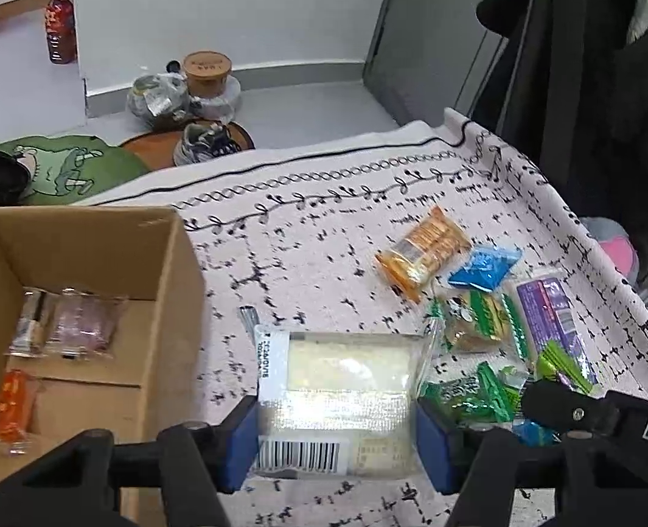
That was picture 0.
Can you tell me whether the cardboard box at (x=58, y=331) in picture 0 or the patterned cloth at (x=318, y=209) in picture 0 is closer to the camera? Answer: The cardboard box
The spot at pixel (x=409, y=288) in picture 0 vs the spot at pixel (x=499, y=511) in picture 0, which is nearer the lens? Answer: The spot at pixel (x=499, y=511) in picture 0
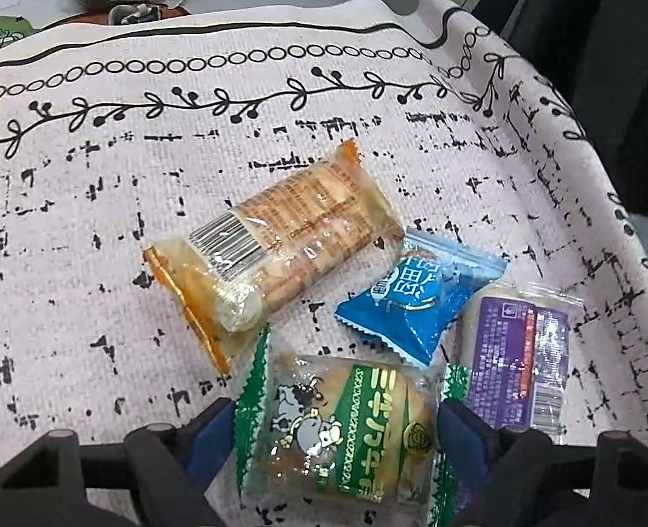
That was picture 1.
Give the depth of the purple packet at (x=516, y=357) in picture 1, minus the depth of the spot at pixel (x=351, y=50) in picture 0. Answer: -125.4 cm
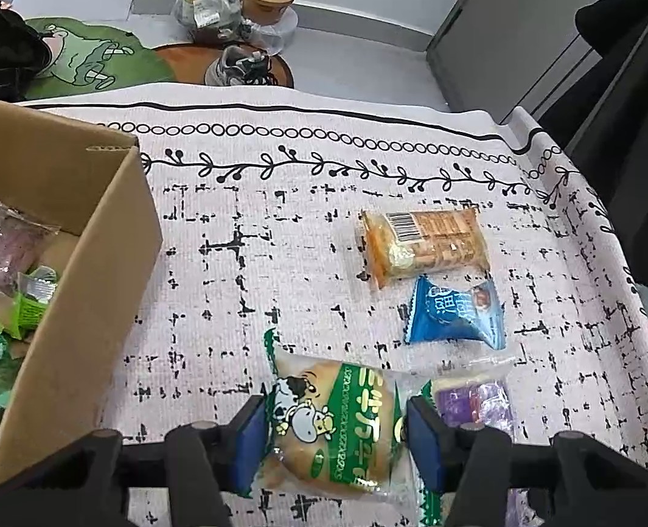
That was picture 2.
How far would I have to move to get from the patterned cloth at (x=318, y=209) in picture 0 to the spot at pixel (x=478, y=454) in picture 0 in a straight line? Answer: 32.5 cm
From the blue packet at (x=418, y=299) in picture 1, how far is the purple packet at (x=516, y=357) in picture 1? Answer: 4.7 cm
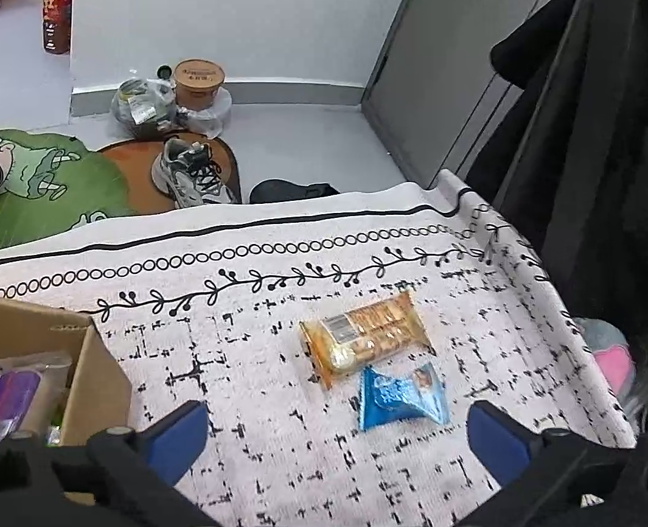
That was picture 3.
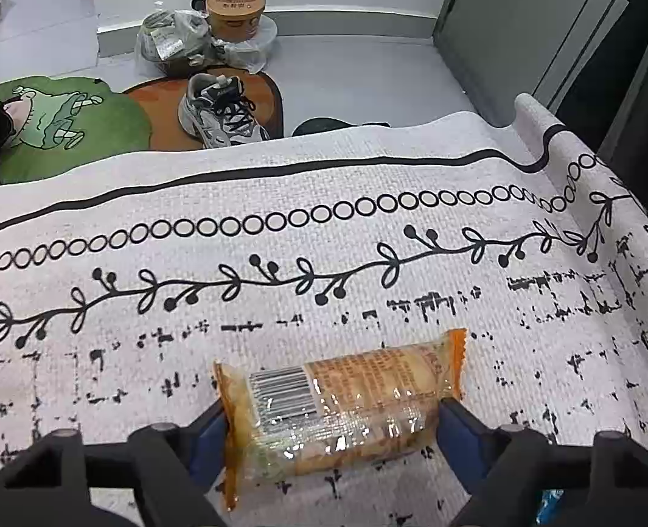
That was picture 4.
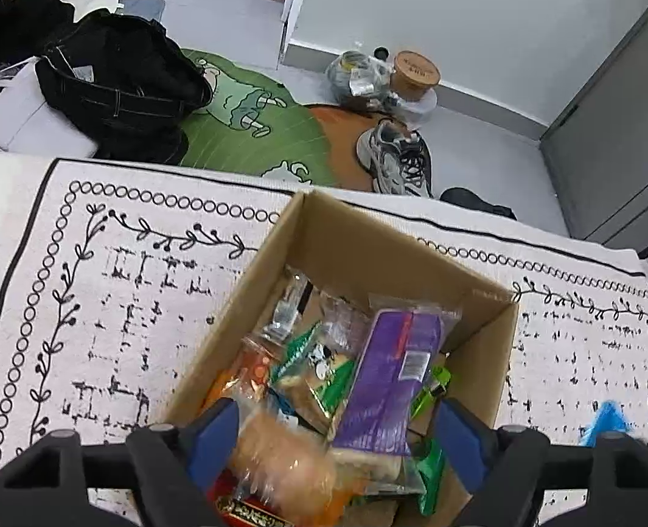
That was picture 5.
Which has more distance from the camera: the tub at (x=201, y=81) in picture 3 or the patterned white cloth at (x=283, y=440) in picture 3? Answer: The tub
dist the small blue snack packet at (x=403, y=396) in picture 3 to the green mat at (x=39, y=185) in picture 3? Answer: 101.1 cm
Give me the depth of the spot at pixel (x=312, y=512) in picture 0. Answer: 25.3 cm
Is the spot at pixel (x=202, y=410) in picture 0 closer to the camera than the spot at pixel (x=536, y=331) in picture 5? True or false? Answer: True
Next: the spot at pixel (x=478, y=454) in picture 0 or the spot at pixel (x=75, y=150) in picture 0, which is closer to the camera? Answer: The spot at pixel (x=478, y=454) in picture 0
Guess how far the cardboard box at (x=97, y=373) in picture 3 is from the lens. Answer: 19.9 cm
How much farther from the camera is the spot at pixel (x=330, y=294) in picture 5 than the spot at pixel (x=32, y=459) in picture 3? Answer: 25.7 cm
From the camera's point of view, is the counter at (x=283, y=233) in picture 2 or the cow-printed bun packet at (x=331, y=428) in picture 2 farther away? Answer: The counter
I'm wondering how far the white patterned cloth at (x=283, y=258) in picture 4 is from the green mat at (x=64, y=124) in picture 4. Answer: 90.6 cm
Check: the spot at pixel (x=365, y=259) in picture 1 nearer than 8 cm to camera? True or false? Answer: False
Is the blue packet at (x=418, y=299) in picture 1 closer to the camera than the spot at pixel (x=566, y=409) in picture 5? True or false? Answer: True
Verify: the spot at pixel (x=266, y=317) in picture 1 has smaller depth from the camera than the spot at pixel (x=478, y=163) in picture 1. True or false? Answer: True
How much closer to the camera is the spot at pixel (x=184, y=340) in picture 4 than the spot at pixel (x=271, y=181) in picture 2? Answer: 12.5 cm
